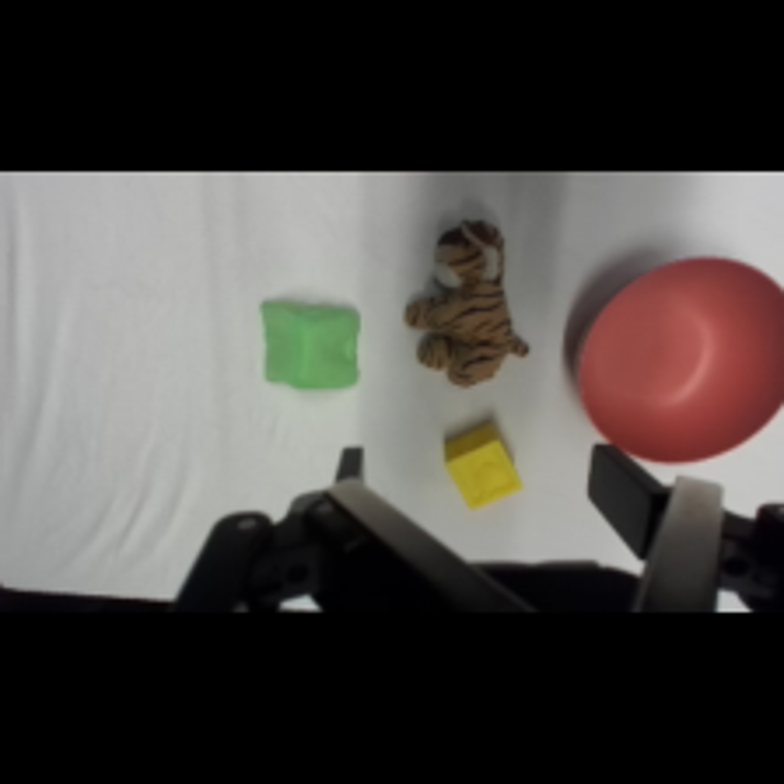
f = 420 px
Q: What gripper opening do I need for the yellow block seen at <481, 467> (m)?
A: 0.055
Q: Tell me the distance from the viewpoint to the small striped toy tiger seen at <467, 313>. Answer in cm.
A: 35.1
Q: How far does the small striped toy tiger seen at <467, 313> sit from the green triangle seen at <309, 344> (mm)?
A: 143
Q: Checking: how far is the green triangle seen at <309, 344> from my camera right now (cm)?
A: 38.4
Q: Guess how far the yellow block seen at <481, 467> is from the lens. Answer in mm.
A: 396
